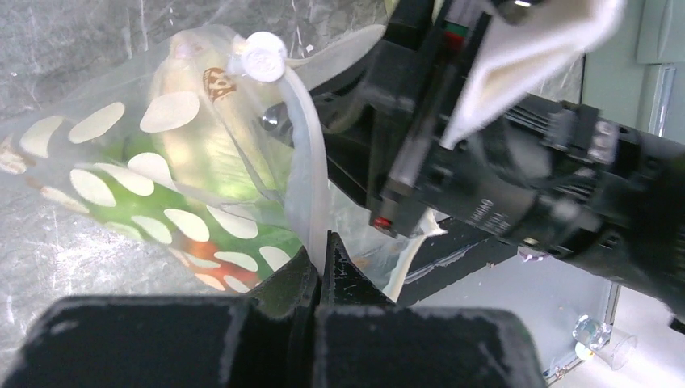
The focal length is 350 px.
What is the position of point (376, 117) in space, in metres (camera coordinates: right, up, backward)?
(0.011, 0.025, -0.111)

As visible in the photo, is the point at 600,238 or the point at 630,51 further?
the point at 630,51

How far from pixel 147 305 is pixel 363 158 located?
13.6 cm

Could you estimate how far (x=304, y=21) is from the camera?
0.34m

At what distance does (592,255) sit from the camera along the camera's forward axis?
12.2 cm

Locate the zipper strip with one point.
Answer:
[305, 162]

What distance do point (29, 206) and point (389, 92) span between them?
0.33 metres

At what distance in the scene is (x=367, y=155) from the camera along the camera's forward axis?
162 millimetres

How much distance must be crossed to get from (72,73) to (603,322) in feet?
3.71

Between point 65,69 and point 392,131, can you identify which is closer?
point 392,131

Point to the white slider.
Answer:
(266,56)

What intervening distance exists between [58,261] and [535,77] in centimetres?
38.3

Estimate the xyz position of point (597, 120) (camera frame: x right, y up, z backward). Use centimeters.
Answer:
(8.7, 2.6, -11.7)

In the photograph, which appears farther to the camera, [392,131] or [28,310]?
[28,310]

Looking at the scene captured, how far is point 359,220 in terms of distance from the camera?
439 millimetres

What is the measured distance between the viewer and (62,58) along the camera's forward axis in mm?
268

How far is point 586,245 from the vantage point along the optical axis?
0.12m

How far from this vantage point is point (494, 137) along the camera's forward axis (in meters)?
0.11

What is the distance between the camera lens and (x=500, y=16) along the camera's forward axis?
0.243 feet
